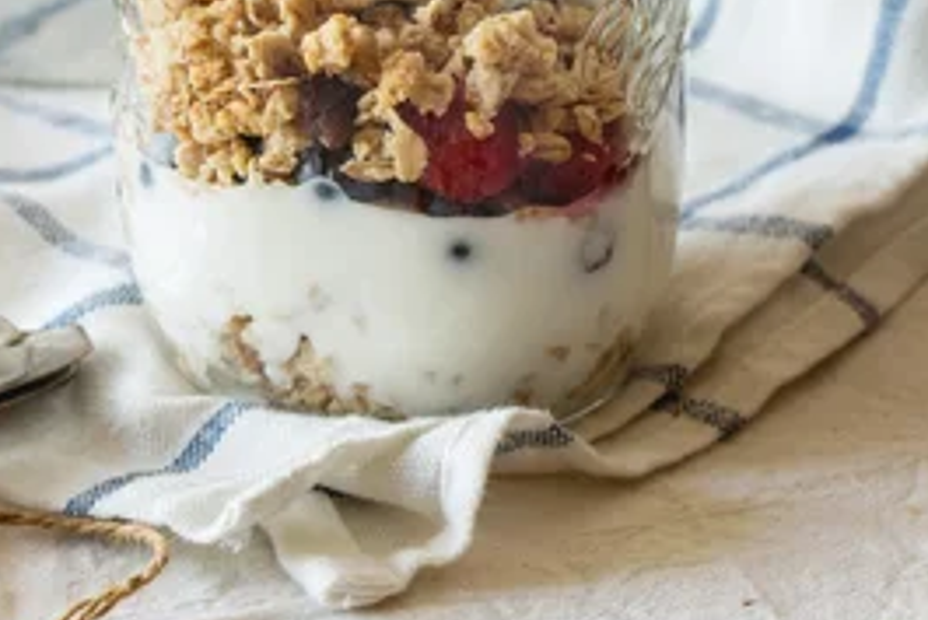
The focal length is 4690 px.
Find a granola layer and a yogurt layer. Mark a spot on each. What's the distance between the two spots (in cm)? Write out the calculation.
Granola layer: pixel (376, 78), depth ~ 66.4 cm
Yogurt layer: pixel (404, 292), depth ~ 67.7 cm
Offset across the image ~ 3.2 cm
Depth offset = 67.7 - 66.4 = 1.3 cm
Distance = sqrt(offset across the image**2 + depth offset**2) = sqrt(3.2**2 + 1.3**2) = 3.5 cm
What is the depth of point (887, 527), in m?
0.676
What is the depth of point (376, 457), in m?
0.670
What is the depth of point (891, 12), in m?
0.763
